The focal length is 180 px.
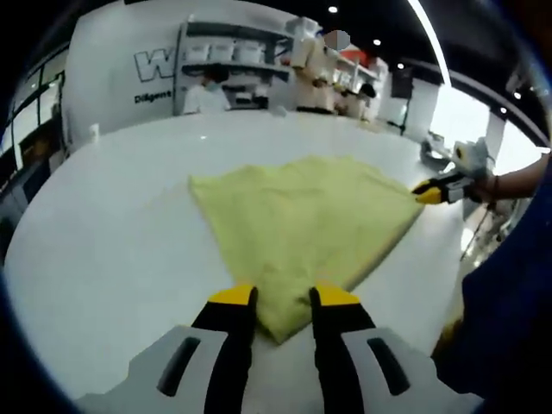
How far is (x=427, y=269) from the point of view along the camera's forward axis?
5.88 inches

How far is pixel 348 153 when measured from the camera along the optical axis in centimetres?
45.8

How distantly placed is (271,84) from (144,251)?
10.596 feet

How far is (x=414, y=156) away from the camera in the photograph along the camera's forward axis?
678mm

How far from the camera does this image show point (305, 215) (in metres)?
0.189

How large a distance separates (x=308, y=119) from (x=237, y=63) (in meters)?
1.573

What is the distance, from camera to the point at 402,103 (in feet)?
10.845

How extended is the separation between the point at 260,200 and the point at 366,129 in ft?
3.719

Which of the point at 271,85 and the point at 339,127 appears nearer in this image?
the point at 339,127

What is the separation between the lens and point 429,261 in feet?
0.519

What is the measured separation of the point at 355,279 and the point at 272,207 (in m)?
0.111

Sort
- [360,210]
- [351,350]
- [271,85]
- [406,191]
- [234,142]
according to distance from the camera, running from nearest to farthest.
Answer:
1. [351,350]
2. [360,210]
3. [406,191]
4. [234,142]
5. [271,85]

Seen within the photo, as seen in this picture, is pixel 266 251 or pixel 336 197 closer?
pixel 266 251

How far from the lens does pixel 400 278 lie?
14.2cm

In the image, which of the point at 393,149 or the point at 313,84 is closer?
the point at 393,149

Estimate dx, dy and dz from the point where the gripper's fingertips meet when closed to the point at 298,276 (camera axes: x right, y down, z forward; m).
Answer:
(0.016, 0.002, 0.005)

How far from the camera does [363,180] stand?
0.978 feet

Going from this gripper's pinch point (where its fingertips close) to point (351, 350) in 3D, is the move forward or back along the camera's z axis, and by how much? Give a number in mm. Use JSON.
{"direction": "back", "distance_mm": 75}

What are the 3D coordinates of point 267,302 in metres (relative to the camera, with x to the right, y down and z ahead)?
(-0.008, 0.063, 0.110)

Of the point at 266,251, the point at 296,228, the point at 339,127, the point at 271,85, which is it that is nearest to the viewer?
the point at 266,251

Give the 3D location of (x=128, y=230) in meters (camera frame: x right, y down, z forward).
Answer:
(-0.168, 0.027, 0.150)

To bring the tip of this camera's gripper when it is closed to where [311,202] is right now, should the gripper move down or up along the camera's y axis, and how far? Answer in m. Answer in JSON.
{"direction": "up", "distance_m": 0.055}

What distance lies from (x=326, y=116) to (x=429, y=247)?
4.262 ft

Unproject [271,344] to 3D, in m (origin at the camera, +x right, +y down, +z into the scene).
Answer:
(-0.006, 0.088, 0.093)

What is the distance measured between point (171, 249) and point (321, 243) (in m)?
0.138

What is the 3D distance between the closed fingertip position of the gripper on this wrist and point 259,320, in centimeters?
3.4

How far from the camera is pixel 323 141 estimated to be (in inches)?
20.99
